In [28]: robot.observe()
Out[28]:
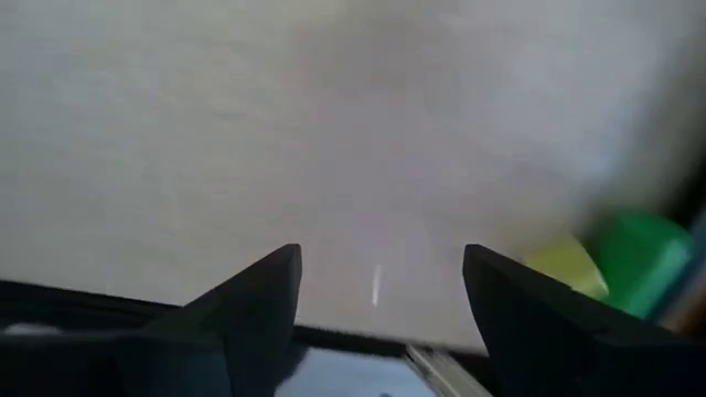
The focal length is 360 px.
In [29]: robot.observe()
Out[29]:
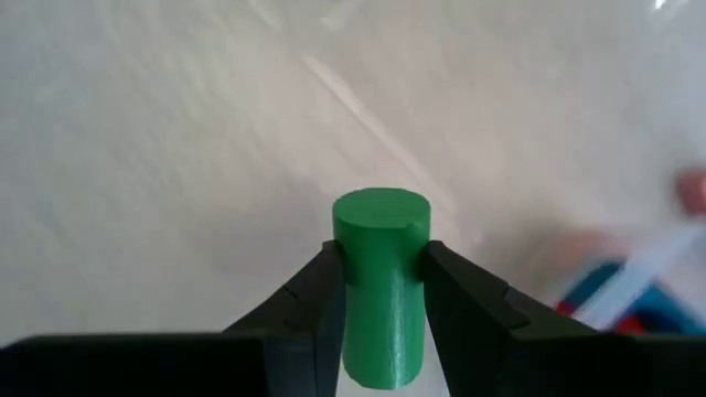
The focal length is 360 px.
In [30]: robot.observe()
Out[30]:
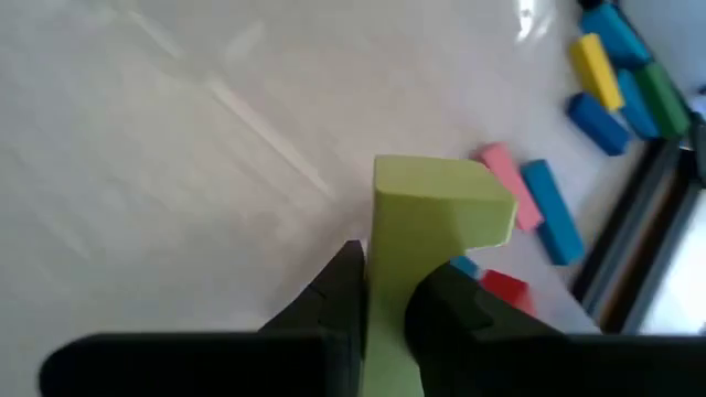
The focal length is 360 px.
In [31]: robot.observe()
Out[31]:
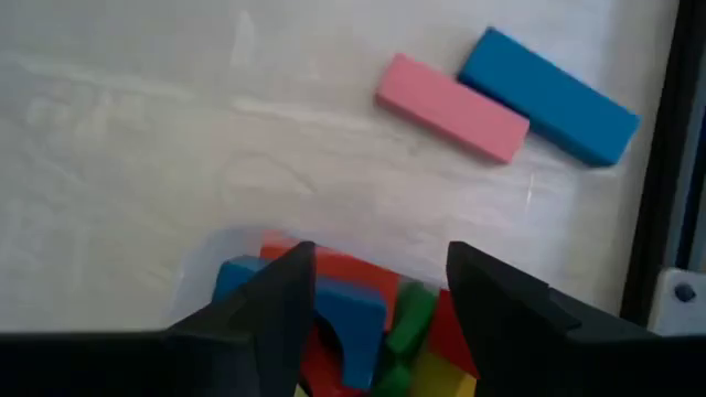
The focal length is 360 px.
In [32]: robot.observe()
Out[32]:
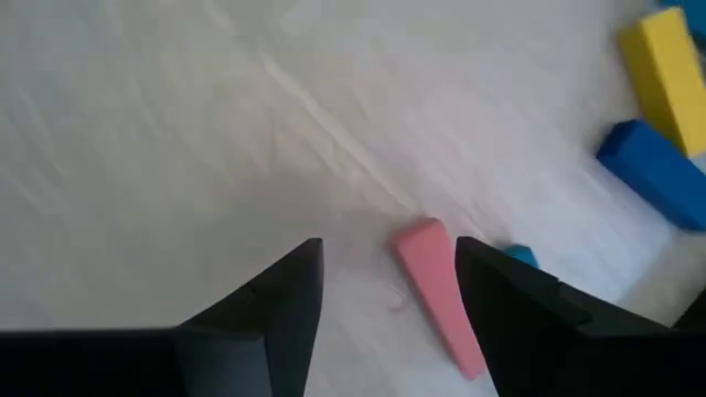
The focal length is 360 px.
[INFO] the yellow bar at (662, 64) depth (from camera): 7 inches
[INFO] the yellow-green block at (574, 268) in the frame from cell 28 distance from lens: 7 inches
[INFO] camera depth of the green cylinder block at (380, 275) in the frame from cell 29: 4 inches
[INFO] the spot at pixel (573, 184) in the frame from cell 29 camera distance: 9 inches
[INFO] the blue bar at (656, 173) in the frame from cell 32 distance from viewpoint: 7 inches
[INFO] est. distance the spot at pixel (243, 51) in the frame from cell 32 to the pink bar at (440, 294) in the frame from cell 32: 6 inches
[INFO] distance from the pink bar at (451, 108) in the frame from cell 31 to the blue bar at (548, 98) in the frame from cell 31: 2 inches
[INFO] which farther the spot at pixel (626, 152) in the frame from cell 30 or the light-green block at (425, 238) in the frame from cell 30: the spot at pixel (626, 152) in the frame from cell 30
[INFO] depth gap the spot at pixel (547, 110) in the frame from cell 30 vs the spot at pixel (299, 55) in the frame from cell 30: 3 inches
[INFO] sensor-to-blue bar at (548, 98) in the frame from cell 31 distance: 7 inches
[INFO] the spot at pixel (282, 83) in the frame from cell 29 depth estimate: 8 inches
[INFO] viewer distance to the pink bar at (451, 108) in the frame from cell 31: 7 inches
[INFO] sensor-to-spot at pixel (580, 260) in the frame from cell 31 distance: 7 inches
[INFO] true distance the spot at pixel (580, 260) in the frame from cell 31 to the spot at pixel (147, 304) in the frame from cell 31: 9 inches
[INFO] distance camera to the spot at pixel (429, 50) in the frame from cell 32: 7 inches
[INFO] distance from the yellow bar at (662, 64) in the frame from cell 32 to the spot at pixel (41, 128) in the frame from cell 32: 12 inches
